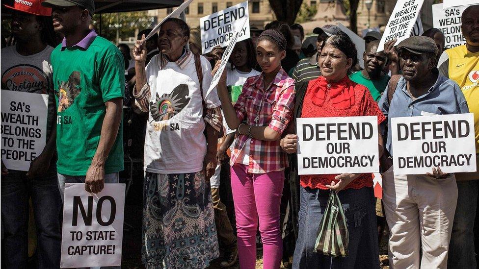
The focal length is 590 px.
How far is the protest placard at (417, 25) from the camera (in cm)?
687.1
